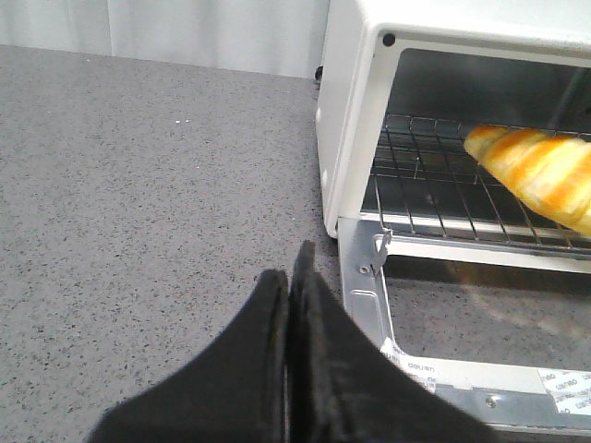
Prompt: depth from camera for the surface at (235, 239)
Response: 39.9 centimetres.

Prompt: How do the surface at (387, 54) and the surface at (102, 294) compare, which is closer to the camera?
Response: The surface at (387, 54).

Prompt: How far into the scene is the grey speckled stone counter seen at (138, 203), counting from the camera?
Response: 42.4 centimetres.

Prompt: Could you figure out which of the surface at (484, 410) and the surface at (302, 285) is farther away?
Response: The surface at (484, 410).

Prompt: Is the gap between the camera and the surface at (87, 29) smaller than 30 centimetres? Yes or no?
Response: No.

